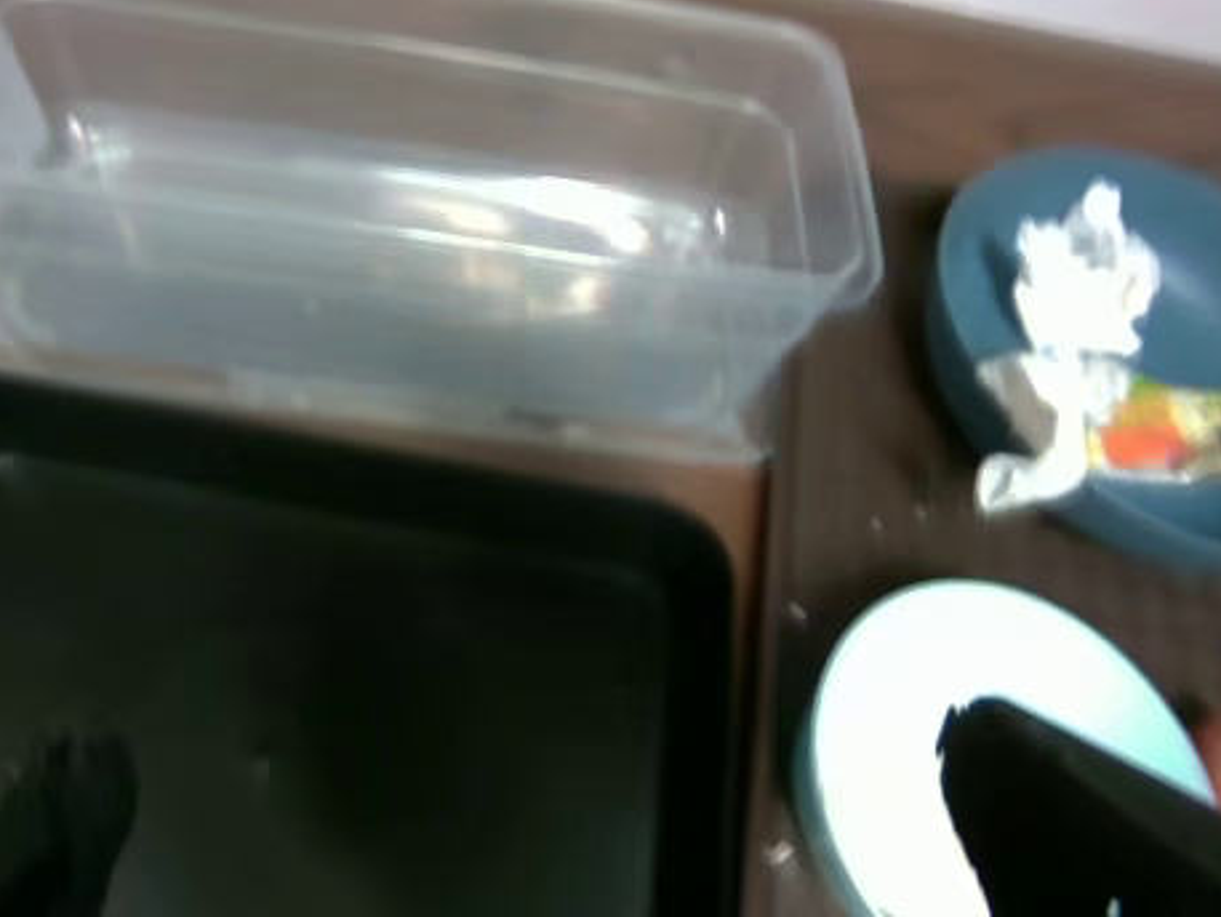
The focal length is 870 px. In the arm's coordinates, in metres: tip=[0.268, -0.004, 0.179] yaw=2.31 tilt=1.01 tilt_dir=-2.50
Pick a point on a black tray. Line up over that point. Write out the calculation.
Black tray: pixel (398, 649)
Where the gripper would land: (428, 881)
Offset right in the image: about -0.015 m
Offset up in the image: about 0.069 m
Image right, in the arm's axes = (cos(yaw), sin(yaw)) = (cos(2.31), sin(2.31)) = (-0.674, 0.739)
Image up, in the arm's axes = (-sin(yaw), cos(yaw)) = (-0.739, -0.674)
Move = offset right * image right + offset up * image up = -0.015 * (-0.674, 0.739) + 0.069 * (-0.739, -0.674) = (-0.041, -0.058) m
New position = tip + move = (0.268, -0.004) + (-0.041, -0.058) = (0.227, -0.062) m
Length of the move = sqrt((-0.041)^2 + (-0.058)^2) = 0.071 m
Lined up before moving (within 0.02 m)? 0.071 >= 0.02, so no
